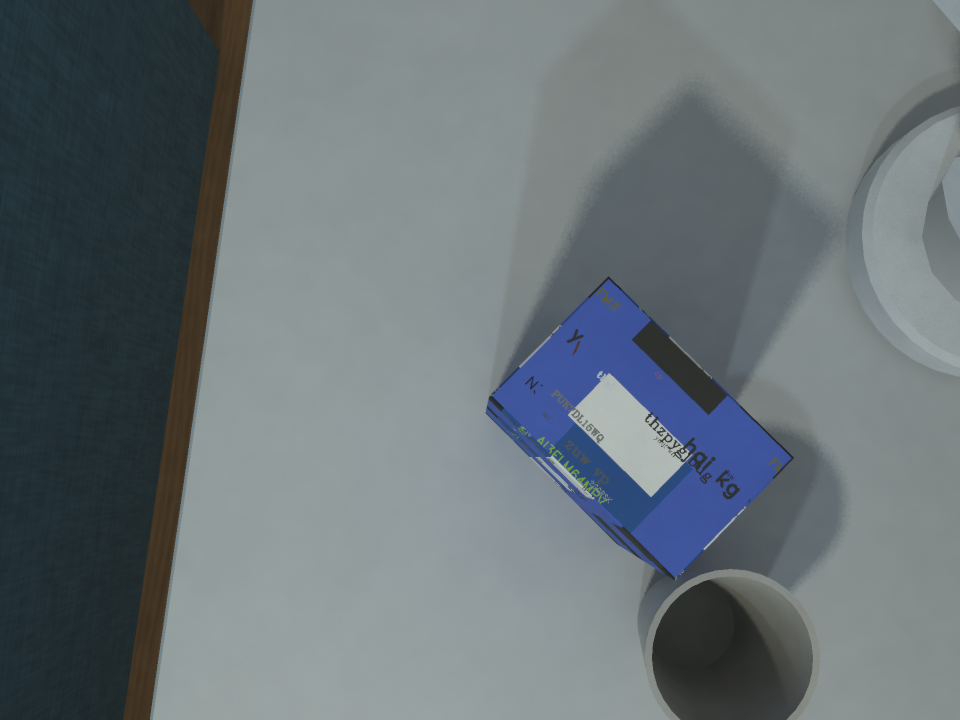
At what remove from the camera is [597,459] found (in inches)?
17.78

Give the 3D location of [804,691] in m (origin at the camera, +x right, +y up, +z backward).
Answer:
(0.137, -0.139, -0.521)

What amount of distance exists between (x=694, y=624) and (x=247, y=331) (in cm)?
27.3

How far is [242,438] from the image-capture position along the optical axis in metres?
0.64

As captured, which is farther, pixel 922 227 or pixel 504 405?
pixel 922 227

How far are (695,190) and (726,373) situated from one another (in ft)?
0.32

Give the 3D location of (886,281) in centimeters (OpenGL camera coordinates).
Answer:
(20.0, 3.9, -60.8)

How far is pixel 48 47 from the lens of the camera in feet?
2.90

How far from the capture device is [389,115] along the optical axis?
65.0cm

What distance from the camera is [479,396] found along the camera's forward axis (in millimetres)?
639

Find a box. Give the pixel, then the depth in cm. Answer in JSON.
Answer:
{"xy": [636, 431], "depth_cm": 45.2}

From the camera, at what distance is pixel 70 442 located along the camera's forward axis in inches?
40.90

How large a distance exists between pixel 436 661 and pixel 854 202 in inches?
12.53

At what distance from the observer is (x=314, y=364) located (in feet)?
2.10

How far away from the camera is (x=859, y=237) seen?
0.62 meters

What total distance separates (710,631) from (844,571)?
0.08 m

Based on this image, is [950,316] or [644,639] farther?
[950,316]

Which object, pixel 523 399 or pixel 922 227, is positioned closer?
pixel 523 399
